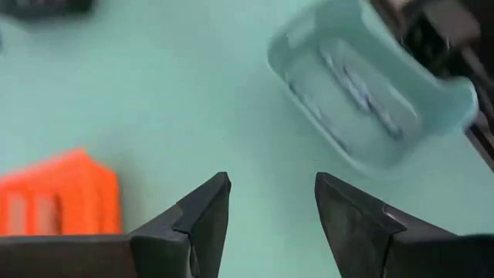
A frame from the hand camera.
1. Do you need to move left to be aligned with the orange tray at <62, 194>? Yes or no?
yes
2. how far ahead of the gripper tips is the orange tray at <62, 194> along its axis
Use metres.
0.166
